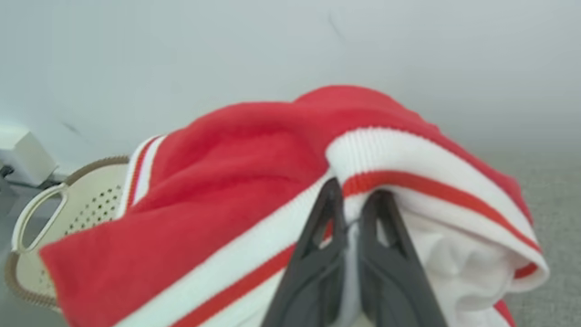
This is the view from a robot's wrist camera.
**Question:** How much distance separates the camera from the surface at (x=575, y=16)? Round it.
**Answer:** 12 in

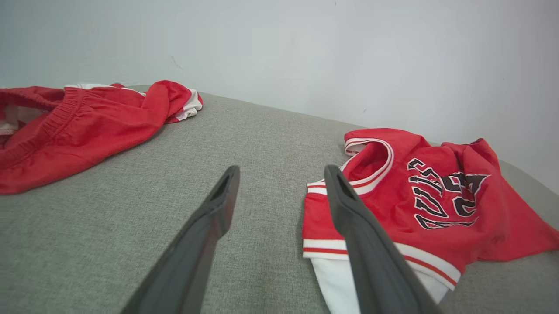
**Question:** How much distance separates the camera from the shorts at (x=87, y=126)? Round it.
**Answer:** 8 in

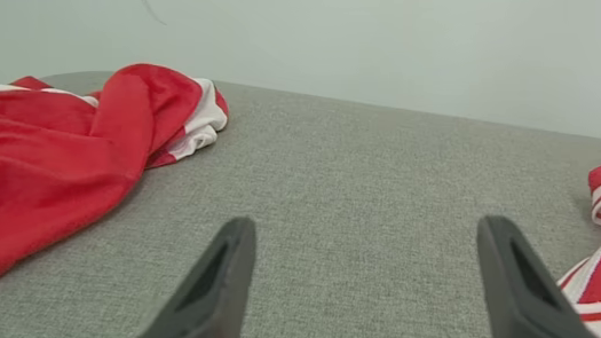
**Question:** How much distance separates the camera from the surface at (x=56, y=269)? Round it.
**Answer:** 10 in

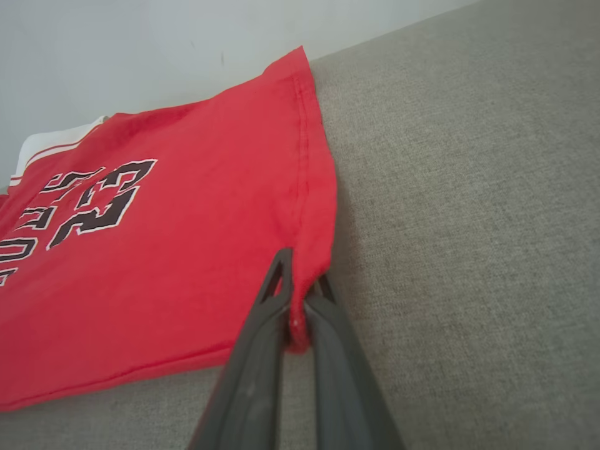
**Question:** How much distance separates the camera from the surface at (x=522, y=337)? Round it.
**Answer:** 4 in

